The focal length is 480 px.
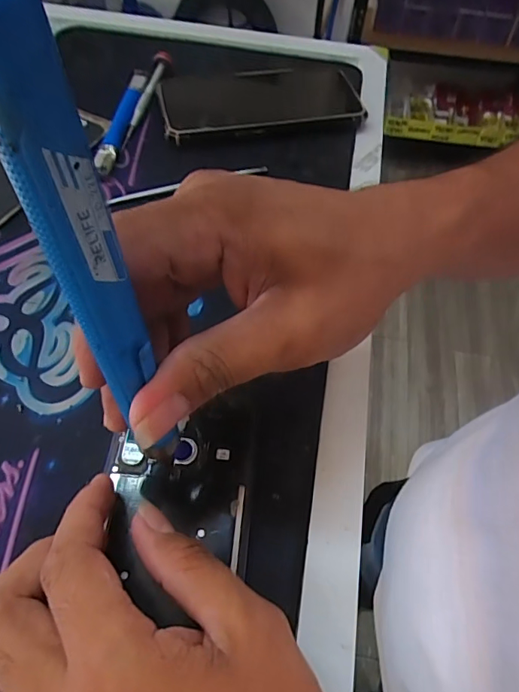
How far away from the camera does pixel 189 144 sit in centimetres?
37.5

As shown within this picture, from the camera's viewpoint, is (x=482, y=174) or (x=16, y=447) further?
(x=16, y=447)

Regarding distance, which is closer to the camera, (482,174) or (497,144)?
(482,174)

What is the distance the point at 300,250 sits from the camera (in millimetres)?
161

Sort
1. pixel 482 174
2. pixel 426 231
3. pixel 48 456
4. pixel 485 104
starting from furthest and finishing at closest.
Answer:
pixel 485 104 > pixel 48 456 > pixel 482 174 > pixel 426 231

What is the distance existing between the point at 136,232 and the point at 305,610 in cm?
17.4

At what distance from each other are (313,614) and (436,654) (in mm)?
85

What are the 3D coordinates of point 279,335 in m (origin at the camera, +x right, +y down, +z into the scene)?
(0.007, -0.003, 0.164)

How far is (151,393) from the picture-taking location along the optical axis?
161 millimetres

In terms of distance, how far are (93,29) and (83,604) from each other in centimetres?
54.8

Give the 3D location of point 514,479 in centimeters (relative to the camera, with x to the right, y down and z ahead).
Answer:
(11.6, 6.1, 21.8)

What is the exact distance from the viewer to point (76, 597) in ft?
0.511

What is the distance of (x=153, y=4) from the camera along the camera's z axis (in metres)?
2.294

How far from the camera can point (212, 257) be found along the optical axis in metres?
0.161

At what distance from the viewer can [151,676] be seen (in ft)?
0.462

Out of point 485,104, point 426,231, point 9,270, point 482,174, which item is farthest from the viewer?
point 485,104

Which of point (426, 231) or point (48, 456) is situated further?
point (48, 456)

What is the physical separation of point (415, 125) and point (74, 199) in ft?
6.691

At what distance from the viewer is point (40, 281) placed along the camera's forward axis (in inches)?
12.03

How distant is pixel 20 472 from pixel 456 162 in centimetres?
218.5

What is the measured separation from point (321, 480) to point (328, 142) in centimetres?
27.5

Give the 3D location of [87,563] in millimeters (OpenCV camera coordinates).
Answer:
(-60, 76, 167)

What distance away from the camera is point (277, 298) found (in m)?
0.167
